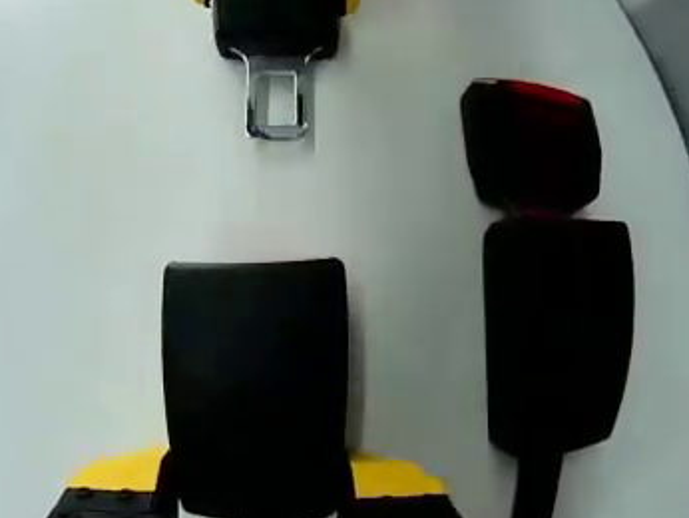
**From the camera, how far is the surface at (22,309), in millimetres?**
Maybe 129 millimetres.

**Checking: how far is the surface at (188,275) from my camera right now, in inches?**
That's 4.2 inches.

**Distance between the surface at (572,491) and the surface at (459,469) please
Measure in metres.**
~0.059 metres

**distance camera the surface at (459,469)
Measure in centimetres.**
Roughly 13.6 centimetres from the viewpoint.

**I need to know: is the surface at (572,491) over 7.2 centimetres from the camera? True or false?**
True.

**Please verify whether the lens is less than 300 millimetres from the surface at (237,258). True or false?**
True.

